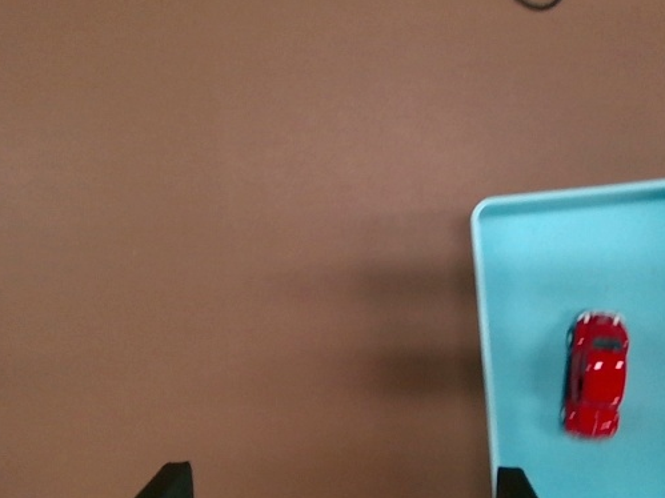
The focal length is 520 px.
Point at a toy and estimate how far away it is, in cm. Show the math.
Location: (597, 340)
Endpoints: (591, 437), (600, 311)
Span in the image = √((600 − 591)² + (437 − 311)²) = 126 px
Actual span ≈ 10.7 cm
Distance from the camera = focal length × actual span / span in the image = 520 × 10.7 / 126 = 44.2 cm
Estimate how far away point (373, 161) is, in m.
0.449
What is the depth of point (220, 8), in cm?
44.2
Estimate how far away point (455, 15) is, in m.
0.425
